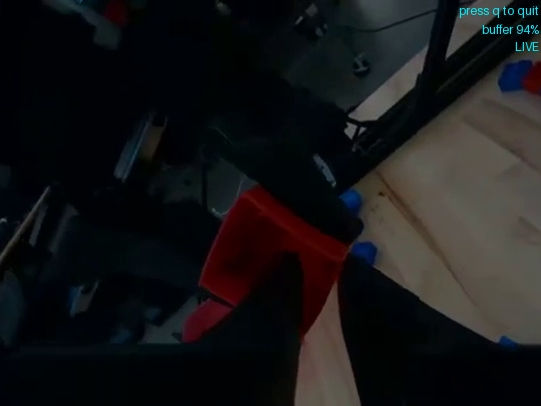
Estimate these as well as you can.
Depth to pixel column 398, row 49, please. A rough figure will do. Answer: ~2323 mm
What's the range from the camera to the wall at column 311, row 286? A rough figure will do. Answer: ~93 mm
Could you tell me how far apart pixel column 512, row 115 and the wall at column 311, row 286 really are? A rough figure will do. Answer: ~464 mm
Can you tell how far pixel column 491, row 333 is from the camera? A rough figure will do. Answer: ~318 mm
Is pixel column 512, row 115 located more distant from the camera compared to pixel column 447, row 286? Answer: yep
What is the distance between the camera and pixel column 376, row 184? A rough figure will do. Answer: ~542 mm
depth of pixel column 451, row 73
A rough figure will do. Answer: ~524 mm
